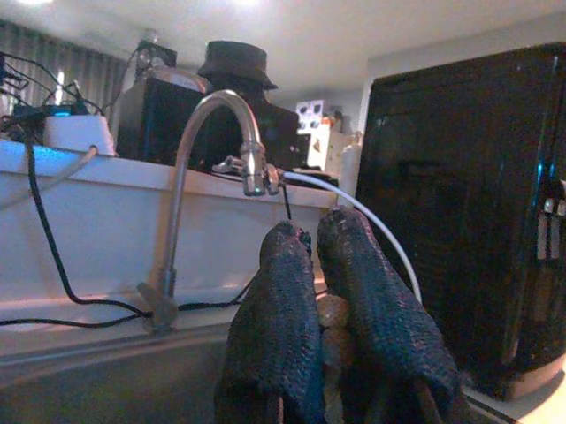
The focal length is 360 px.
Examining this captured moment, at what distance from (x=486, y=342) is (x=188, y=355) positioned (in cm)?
39.9

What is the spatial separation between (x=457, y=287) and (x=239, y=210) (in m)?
0.357

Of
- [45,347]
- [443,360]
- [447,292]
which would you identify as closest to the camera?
[443,360]

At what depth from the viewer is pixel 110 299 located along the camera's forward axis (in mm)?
494

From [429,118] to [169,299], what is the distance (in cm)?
45.7

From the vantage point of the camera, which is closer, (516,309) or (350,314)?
(350,314)

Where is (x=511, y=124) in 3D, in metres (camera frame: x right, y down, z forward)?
(0.280, -0.110, 0.443)

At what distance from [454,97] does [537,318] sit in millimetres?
322

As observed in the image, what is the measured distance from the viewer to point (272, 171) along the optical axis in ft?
1.237

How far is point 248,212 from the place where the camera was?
62.6cm

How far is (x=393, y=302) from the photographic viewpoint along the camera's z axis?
0.064 m

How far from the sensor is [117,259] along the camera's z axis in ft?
1.614

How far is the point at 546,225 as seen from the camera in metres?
0.454

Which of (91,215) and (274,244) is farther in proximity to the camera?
(91,215)

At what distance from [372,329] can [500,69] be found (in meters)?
0.514

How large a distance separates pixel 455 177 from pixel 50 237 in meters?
0.509

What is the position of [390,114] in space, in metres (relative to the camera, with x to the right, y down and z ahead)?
(0.173, -0.164, 0.595)

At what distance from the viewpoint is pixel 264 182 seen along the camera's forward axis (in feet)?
1.202

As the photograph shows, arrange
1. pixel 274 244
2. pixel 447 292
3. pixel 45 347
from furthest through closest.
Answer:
pixel 447 292
pixel 45 347
pixel 274 244

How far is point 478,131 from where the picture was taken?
1.559 feet

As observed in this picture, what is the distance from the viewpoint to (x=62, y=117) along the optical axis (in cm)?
40.7

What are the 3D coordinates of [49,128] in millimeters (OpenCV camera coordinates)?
(-271, -96, 404)
